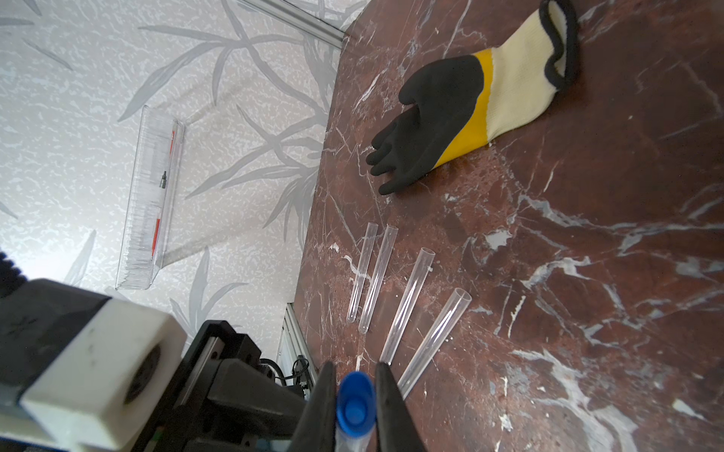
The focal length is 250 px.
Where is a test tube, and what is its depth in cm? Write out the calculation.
Position in the image: (390, 231)
Endpoints: (360, 332), (393, 226)
Size in pixels = sqrt((393 - 360)^2 + (332 - 226)^2) = 111 px
Physical size: about 15.5 cm
Distance = focal length * physical size / size in pixels = 250 * 15.5 / 111 = 34.9 cm
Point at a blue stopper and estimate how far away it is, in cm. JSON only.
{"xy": [355, 407], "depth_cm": 7.9}
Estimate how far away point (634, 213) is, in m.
0.14
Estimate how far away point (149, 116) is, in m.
0.49
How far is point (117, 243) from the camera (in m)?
0.60
